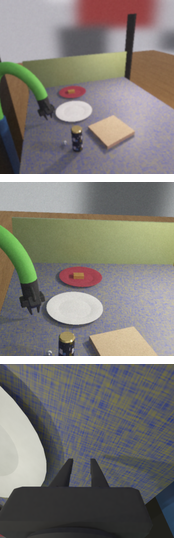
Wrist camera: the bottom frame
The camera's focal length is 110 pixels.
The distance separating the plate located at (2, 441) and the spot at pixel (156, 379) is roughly 22.4 cm.
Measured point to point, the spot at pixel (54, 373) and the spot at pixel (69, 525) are 14.2 cm apart.
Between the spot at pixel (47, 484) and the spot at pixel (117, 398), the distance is 20.2 cm.
